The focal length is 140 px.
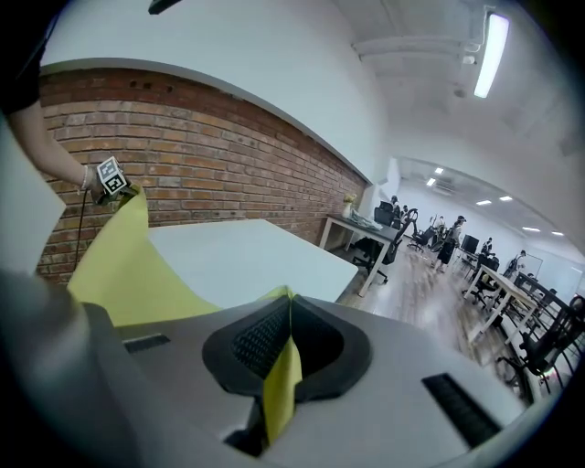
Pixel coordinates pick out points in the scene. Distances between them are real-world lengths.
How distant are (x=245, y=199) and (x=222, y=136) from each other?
0.419m

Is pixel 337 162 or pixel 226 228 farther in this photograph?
pixel 337 162

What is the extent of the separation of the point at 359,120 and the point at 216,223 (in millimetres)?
1890

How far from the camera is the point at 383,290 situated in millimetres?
1659

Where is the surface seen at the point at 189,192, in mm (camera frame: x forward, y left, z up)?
(631, 571, 201)

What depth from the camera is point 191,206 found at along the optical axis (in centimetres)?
66.3

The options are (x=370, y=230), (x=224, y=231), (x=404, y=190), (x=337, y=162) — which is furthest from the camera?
(x=404, y=190)

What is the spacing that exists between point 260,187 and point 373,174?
237.0 centimetres

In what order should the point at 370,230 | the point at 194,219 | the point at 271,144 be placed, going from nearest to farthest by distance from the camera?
the point at 194,219
the point at 271,144
the point at 370,230

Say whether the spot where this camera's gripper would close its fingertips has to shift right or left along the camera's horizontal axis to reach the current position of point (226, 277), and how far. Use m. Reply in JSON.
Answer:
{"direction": "left", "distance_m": 0.169}

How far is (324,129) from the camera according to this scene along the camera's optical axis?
3.256 ft

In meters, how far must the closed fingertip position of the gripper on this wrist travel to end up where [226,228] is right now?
0.571

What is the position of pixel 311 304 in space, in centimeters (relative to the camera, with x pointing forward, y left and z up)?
(8.9, -1.1, -5.2)

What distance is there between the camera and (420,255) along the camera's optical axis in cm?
380.3

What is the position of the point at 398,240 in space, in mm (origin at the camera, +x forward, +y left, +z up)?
(1662, -1437, -159)

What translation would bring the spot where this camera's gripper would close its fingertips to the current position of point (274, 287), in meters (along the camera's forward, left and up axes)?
(0.228, 0.045, -0.095)

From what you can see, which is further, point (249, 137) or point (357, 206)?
point (357, 206)

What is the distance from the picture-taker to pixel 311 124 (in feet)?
2.870

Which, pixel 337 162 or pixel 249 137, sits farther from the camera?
pixel 337 162

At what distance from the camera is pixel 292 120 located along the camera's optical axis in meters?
0.789

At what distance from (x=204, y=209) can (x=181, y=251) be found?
0.453 meters

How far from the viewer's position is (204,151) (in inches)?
23.77

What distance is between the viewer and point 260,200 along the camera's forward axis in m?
1.001

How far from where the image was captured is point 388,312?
1256mm

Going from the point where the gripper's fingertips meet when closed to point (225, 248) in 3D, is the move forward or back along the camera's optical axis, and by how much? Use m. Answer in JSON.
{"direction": "forward", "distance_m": 0.338}

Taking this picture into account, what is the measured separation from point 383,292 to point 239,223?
196.5 cm

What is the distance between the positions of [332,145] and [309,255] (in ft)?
3.632
